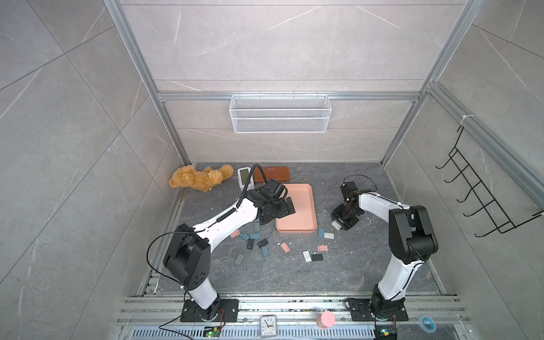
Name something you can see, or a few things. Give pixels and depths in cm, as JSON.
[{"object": "black eraser front", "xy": [314, 257], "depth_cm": 88.7}, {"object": "teal eraser pile bottom", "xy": [265, 252], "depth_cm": 88.9}, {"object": "black eraser pile", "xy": [263, 242], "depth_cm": 92.1}, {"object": "small analog clock", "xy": [268, 324], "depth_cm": 70.8}, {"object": "pink eraser", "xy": [285, 247], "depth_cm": 89.9}, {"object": "grey eraser", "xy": [239, 258], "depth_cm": 87.4}]
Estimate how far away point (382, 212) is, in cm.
60.8
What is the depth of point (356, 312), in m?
0.747
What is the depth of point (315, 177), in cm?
116.6
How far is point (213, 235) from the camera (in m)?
0.475
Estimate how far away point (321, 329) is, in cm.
72.1
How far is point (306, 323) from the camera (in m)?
0.734
